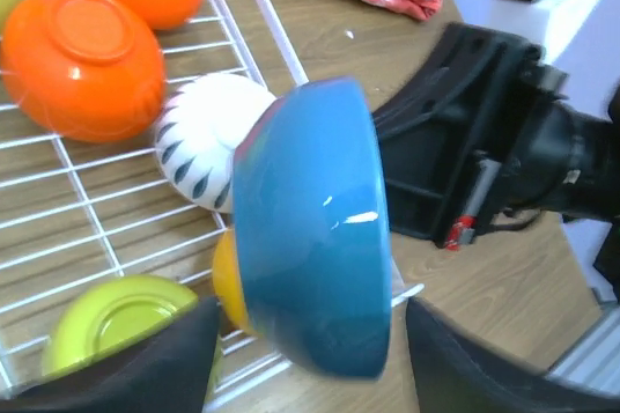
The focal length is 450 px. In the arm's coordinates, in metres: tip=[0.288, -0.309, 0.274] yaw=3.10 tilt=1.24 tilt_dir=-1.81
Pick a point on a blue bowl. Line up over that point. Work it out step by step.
Blue bowl: pixel (310, 223)
Spot straight below the gripper: (310, 308)
Error right in the picture ≈ -0.014 m
Error up in the picture ≈ 0.019 m
Picture right, in the arm's axes = (cos(yaw), sin(yaw)) = (cos(3.10), sin(3.10)) = (-0.999, 0.042)
Picture up, in the arm's axes = (-sin(yaw), cos(yaw)) = (-0.042, -0.999)
Move = error right × picture right + error up × picture up = -0.014 × (-0.999, 0.042) + 0.019 × (-0.042, -0.999) = (0.013, -0.020) m
Target = tip + move = (0.288, -0.309) + (0.013, -0.020) = (0.301, -0.329) m
Length of the move = √(0.013² + (-0.020)²) = 0.024 m
Lined up to begin with (within 0.02 m)? 0.024 ≥ 0.02, so no
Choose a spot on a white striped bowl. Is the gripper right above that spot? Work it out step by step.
White striped bowl: pixel (206, 131)
Spot straight below the gripper: (310, 308)
Error right in the picture ≈ -0.005 m
Error up in the picture ≈ 0.152 m
Picture right, in the arm's axes = (cos(yaw), sin(yaw)) = (cos(3.10), sin(3.10)) = (-0.999, 0.042)
Picture up, in the arm's axes = (-sin(yaw), cos(yaw)) = (-0.042, -0.999)
Move = error right × picture right + error up × picture up = -0.005 × (-0.999, 0.042) + 0.152 × (-0.042, -0.999) = (-0.001, -0.152) m
Target = tip + move = (0.288, -0.309) + (-0.001, -0.152) = (0.287, -0.461) m
Length of the move = √((-0.001)² + (-0.152)²) = 0.152 m
Lined up (within 0.02 m)? 0.152 ≥ 0.02, so no
